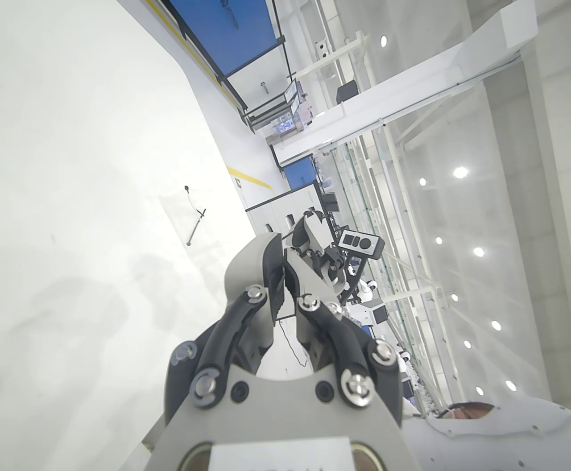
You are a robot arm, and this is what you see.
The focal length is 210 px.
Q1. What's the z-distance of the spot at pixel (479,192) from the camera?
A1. Around 2975 mm.

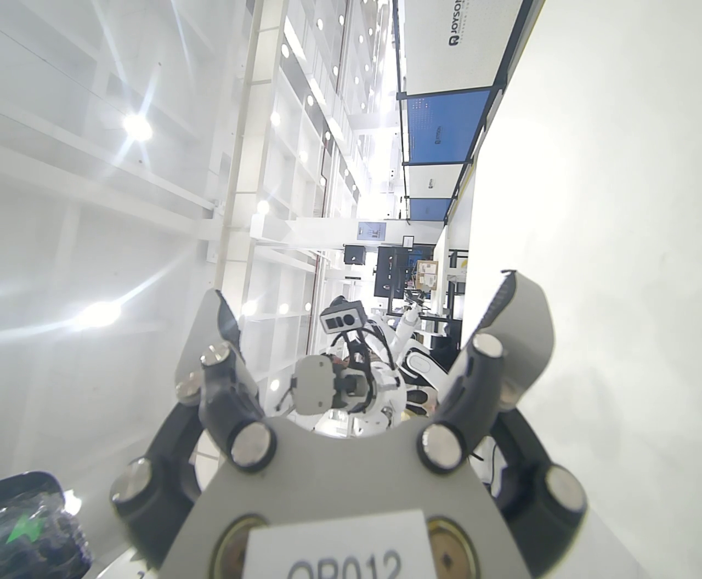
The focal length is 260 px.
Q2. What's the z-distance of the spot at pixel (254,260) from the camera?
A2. Around 6833 mm.

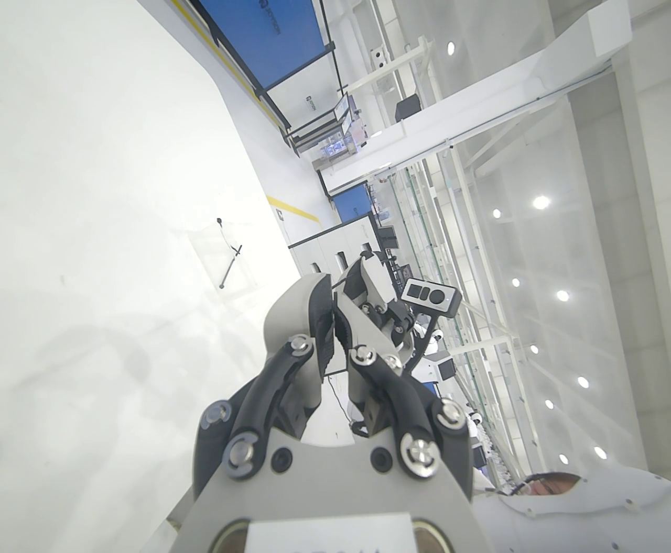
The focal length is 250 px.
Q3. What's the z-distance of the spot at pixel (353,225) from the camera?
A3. Around 1103 mm.

